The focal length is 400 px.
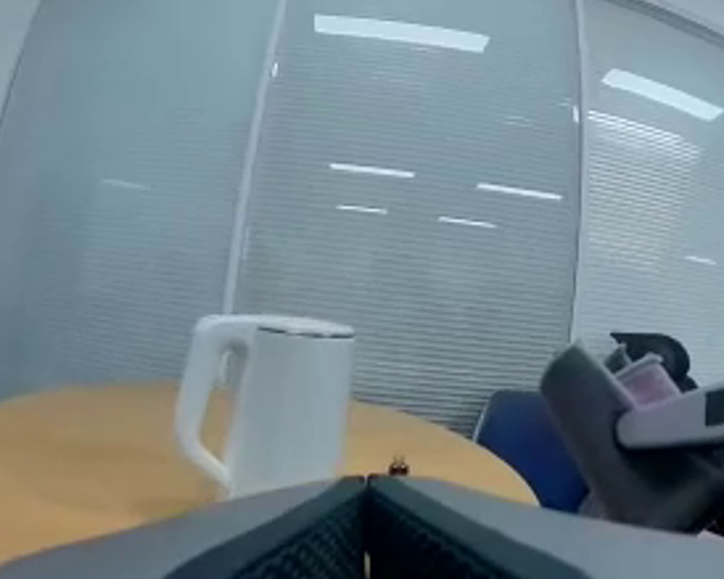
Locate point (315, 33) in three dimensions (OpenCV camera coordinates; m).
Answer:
(-0.164, -0.888, 1.236)

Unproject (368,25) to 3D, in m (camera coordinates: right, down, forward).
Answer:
(0.018, -0.923, 1.239)

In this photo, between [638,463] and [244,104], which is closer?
[638,463]

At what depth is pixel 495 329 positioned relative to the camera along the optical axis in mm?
1219

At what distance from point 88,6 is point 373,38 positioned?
117.6 cm

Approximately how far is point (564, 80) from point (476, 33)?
1.175 feet

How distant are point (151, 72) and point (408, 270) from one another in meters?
1.136

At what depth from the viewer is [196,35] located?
122.7cm

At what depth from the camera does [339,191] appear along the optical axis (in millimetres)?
1224

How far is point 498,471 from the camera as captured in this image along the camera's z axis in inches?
27.64

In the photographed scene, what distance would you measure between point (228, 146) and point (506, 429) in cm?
122.8

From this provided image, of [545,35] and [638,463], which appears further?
[545,35]

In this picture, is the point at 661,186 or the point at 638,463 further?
the point at 661,186

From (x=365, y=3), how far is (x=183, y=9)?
0.675 m

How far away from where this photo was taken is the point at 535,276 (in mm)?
1224

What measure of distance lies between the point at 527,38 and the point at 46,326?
6.554 feet

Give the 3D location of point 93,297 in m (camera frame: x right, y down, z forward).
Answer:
(-0.894, 0.028, 1.195)

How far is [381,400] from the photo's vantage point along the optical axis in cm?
120.9

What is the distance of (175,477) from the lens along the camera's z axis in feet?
1.782

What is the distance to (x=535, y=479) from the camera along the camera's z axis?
1.043 meters

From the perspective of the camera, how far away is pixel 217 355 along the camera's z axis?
1.328 ft
